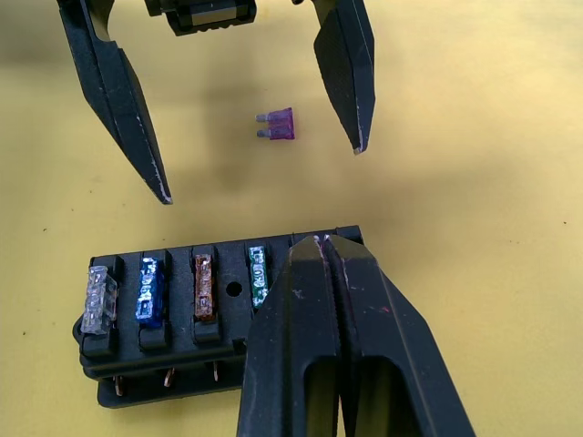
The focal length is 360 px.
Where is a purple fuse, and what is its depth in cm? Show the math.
Pixel: (278, 124)
Endpoints: (274, 111), (276, 139)
Size in pixels = √((276 - 274)² + (139 - 111)²) = 28 px
Actual size ≈ 1.4 cm
Distance = focal length × actual size / size in pixels = 360 × 1.4 / 28 = 18.0 cm
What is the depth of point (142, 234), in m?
0.152
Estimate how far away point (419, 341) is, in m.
0.062
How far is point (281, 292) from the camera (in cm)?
6.9
